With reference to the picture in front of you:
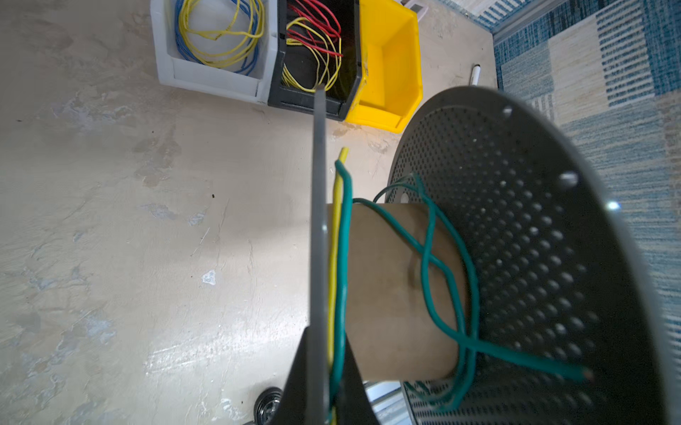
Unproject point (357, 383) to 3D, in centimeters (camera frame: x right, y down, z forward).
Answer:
(0.8, 4.6, 6.6)

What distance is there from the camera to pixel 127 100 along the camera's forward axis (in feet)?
0.899

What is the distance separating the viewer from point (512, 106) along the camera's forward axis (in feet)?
0.258

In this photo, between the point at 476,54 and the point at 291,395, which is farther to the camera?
the point at 476,54

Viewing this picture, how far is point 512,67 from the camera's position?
0.686 metres

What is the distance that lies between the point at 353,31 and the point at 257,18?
0.134 metres

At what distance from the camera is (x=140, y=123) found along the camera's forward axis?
10.94 inches

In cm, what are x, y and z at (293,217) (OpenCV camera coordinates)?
(-4.9, 1.6, 35.4)

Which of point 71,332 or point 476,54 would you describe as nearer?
point 71,332

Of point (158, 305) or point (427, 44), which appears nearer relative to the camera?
point (158, 305)

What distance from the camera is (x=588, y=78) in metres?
0.550

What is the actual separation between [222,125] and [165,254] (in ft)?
0.546

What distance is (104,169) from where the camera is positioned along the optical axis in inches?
10.21

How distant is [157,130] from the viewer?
28.5 centimetres

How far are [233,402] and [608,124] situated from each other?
868mm

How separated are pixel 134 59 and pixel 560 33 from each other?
90.2 cm

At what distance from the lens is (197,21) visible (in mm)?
312
